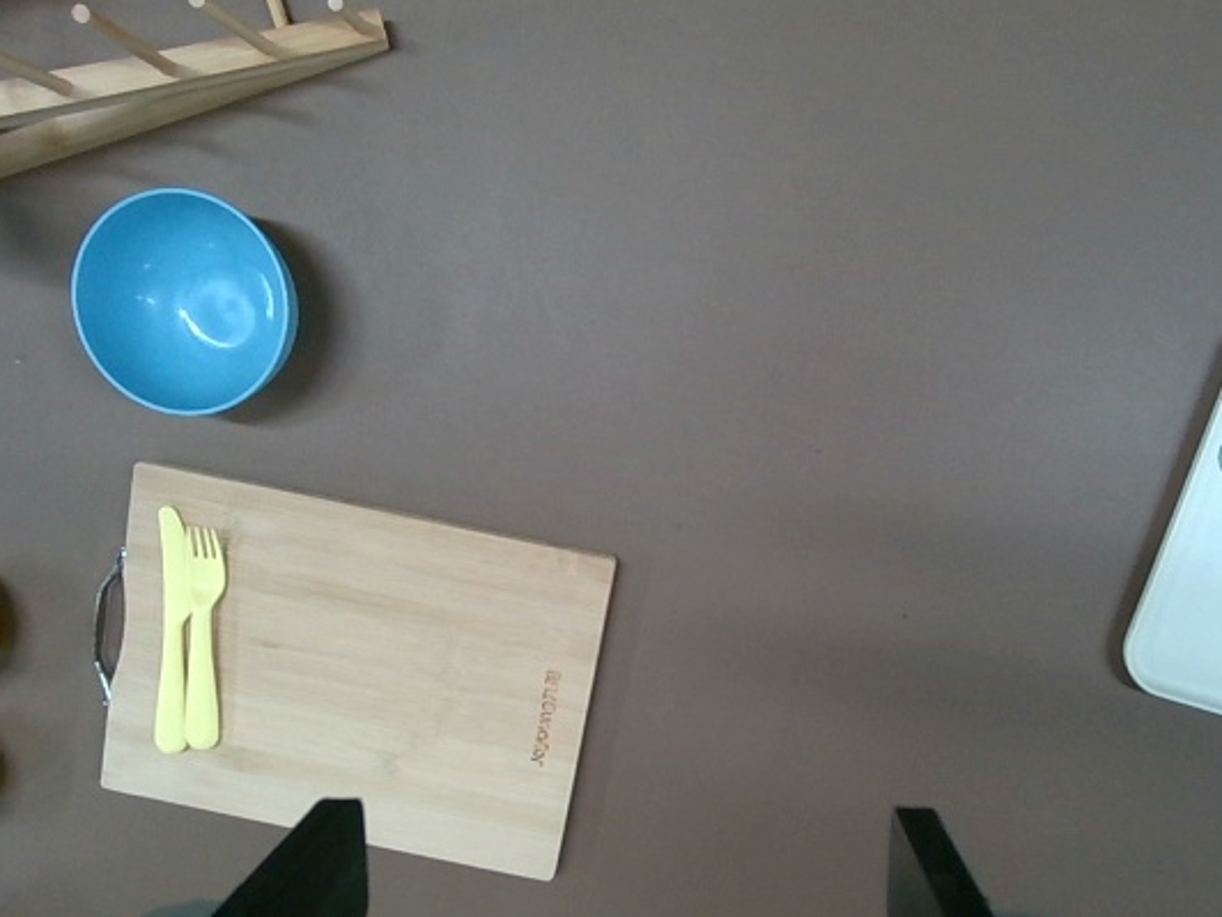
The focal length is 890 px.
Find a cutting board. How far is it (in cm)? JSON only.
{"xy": [410, 658], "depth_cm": 60.9}
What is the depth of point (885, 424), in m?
0.60
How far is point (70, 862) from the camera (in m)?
0.65
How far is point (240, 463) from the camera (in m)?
0.60
